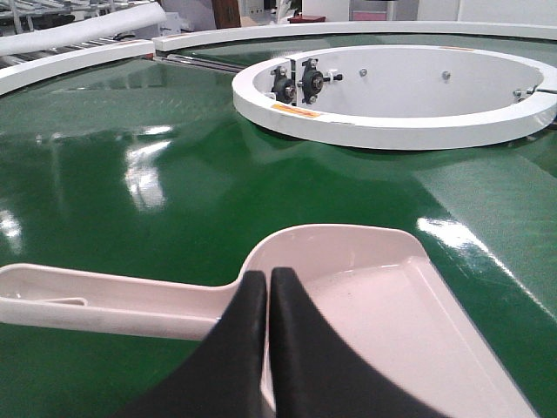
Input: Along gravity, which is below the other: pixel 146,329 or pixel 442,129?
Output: pixel 442,129
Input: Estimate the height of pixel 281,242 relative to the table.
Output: about 0.054m
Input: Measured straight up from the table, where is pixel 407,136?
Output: about 0.025m
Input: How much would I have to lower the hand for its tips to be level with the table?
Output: about 0.146m
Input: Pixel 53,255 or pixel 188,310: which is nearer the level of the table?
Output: pixel 53,255
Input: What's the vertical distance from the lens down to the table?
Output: about 0.229m
